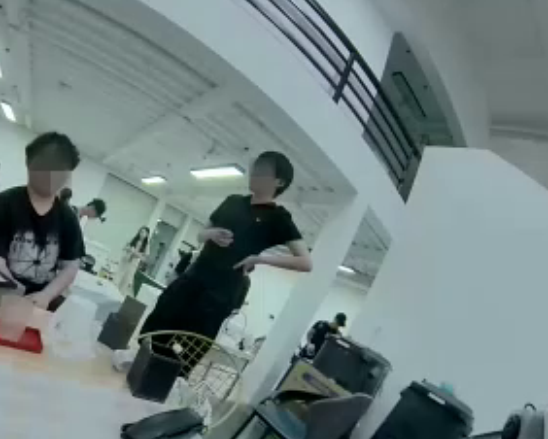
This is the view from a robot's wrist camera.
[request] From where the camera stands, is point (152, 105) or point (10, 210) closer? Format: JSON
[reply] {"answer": "point (10, 210)"}
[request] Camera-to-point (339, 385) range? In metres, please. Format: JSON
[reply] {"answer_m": 2.3}
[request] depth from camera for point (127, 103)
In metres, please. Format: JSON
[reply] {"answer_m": 3.7}
